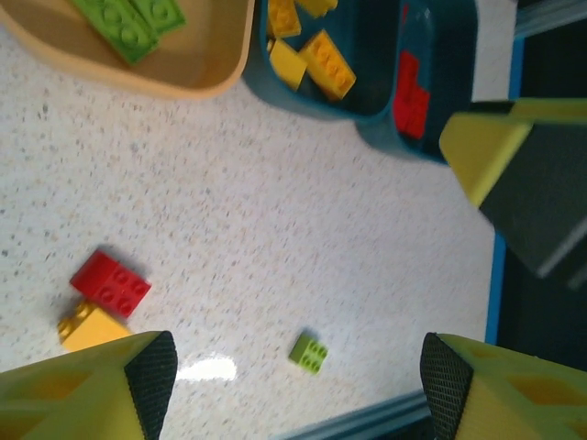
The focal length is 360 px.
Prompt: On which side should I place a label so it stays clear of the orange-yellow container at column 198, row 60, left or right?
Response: Right.

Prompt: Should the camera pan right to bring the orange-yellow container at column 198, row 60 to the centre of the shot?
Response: No.

